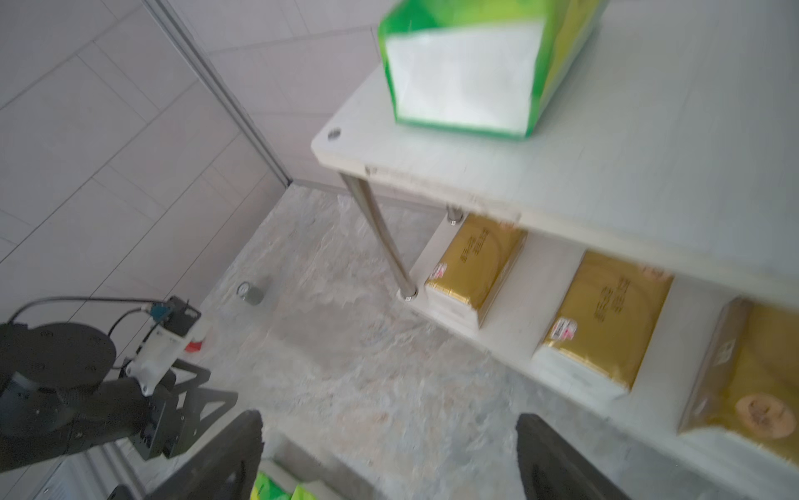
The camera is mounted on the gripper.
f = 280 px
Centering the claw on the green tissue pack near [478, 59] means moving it 1.8 inches to the right and 4.4 inches up.
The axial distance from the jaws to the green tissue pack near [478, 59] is 4.5 inches.
